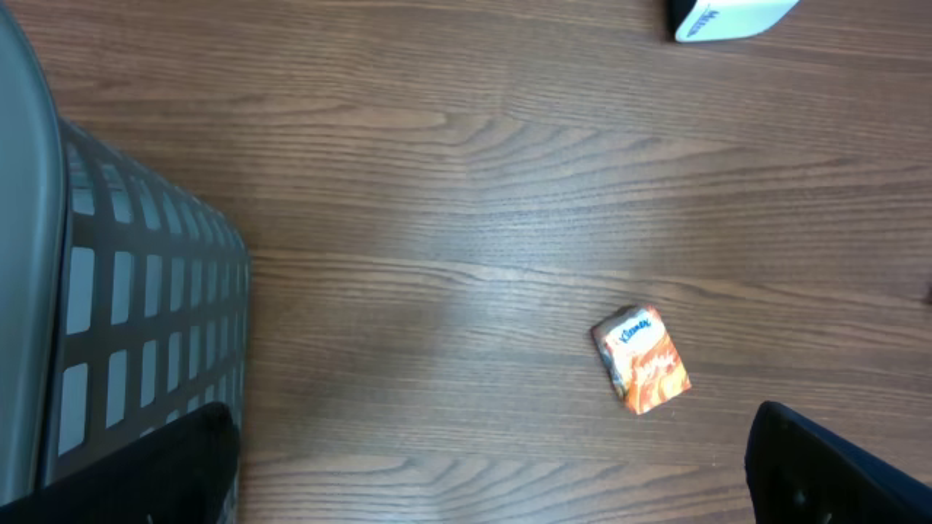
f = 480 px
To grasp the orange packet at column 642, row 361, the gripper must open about 6 cm.
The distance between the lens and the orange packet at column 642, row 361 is 37 cm.
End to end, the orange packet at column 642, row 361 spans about 8 cm.
